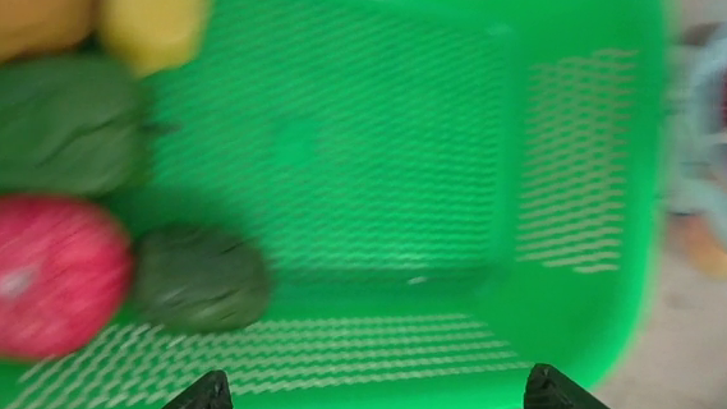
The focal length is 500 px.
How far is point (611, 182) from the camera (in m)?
0.291
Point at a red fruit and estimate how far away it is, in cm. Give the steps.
Location: (47, 258)
Edges: (49, 197), (49, 357)
Size in pixels = 357 - 197 = 160 px
Actual size ≈ 6.6 cm
Distance = focal length * actual size / size in pixels = 500 * 6.6 / 160 = 20.6 cm
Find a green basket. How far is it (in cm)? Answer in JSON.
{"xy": [417, 105], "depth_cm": 32.3}
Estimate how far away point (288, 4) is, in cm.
28.8
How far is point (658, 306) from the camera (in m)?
0.423
